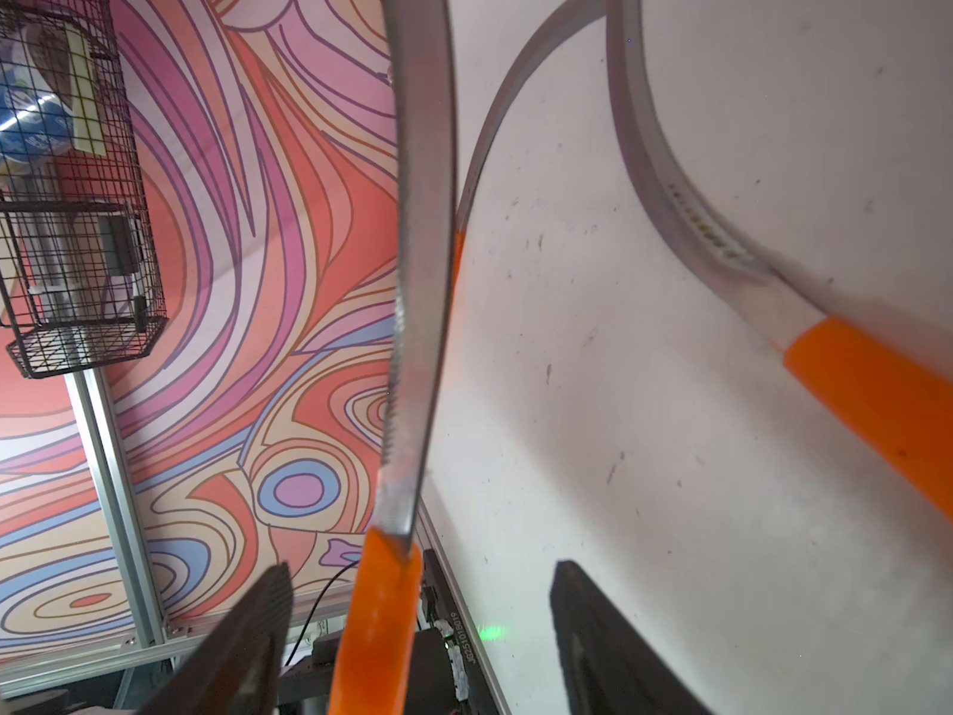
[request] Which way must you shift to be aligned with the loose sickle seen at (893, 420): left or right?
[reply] Going by the photo, right.
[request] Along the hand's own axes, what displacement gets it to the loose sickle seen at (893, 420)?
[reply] Go 9.6 cm to the right, 4.0 cm up and 0.7 cm forward.
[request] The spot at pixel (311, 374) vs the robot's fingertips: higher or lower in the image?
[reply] In the image, the spot at pixel (311, 374) appears higher than the robot's fingertips.
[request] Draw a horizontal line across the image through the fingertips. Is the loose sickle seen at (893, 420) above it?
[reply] Yes.
